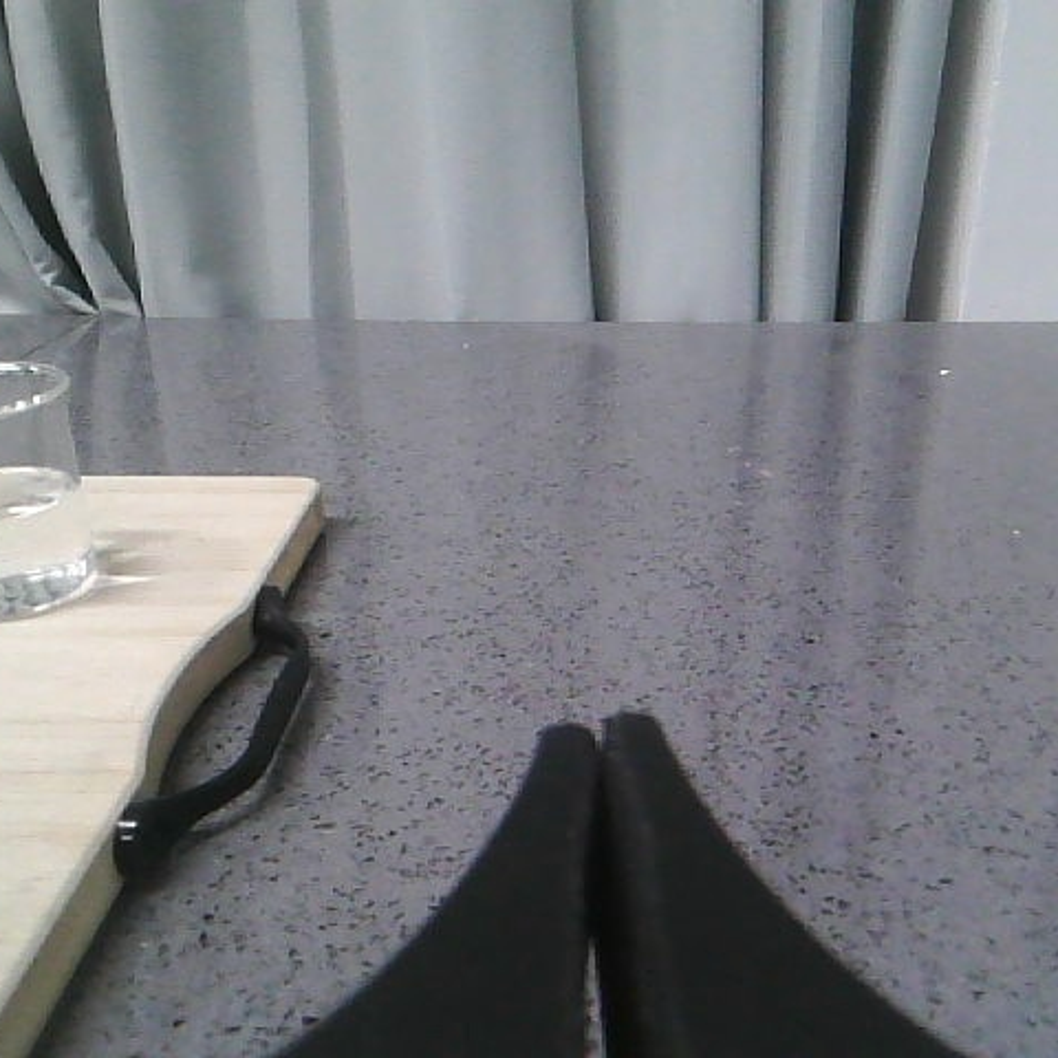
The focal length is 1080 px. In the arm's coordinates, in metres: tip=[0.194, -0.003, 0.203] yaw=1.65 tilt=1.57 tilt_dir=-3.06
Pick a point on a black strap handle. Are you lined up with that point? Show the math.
Black strap handle: at (265, 748)
Spot straight below the gripper: below the image
Offset right in the image ≈ -0.085 m
Offset up in the image ≈ 0.127 m
Image right, in the arm's axes = (cos(yaw), sin(yaw)) = (cos(1.65), sin(1.65)) = (-0.079, 0.997)
Image up, in the arm's axes = (-sin(yaw), cos(yaw)) = (-0.997, -0.079)
Move = offset right · image right + offset up · image up = -0.085 · (-0.079, 0.997) + 0.127 · (-0.997, -0.079) = (-0.120, -0.095) m
Target = tip + move = (0.194, -0.003) + (-0.120, -0.095) = (0.074, -0.098) m
Length of the move = √((-0.120)² + (-0.095)²) = 0.153 m
Lined up (within 0.02 m)? 0.153 ≥ 0.02, so no
